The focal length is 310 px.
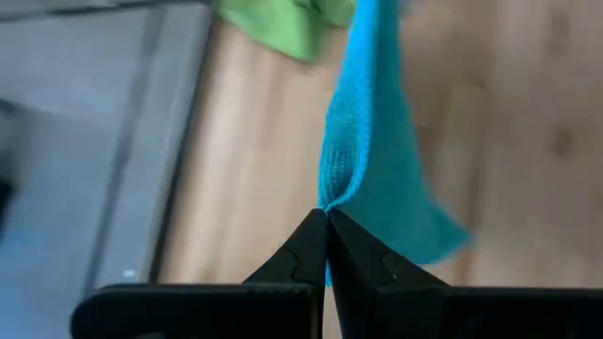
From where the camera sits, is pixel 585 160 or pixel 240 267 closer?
pixel 585 160

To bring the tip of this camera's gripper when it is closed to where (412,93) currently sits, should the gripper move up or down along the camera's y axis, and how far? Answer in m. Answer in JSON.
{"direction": "up", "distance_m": 0.110}

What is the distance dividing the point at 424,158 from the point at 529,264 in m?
0.138

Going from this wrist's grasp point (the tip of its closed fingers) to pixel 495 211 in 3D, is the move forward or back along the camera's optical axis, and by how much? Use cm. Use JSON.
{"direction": "forward", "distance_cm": 19.1}

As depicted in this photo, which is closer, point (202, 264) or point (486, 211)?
point (486, 211)

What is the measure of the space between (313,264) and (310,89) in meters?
0.359

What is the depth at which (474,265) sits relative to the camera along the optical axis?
299 millimetres

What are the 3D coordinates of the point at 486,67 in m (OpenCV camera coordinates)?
(0.197, -0.113, 0.325)

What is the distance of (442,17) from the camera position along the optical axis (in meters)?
0.353

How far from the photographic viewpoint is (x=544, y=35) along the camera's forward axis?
310 mm

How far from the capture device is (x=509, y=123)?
308 mm

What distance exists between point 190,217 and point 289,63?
261mm

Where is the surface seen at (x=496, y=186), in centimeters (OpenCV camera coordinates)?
(19.3, 1.5, 30.4)

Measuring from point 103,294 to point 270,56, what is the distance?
0.440 m

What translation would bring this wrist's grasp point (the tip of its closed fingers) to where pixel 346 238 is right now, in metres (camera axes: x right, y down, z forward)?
(0.001, -0.001, -0.029)

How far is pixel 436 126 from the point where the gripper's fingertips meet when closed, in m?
0.272

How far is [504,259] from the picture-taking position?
29.1 centimetres

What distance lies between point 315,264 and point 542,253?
1.020 feet

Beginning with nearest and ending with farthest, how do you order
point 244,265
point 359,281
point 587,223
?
point 359,281 < point 587,223 < point 244,265

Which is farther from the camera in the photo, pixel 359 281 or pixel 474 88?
pixel 474 88

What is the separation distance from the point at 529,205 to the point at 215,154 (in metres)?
0.383

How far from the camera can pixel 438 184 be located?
324mm

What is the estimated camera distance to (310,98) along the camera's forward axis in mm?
400

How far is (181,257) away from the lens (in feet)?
1.438

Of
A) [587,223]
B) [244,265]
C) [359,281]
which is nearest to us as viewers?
[359,281]

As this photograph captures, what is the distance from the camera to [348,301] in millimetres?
78

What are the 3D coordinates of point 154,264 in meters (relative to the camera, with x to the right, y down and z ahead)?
(-0.224, 0.138, 0.456)
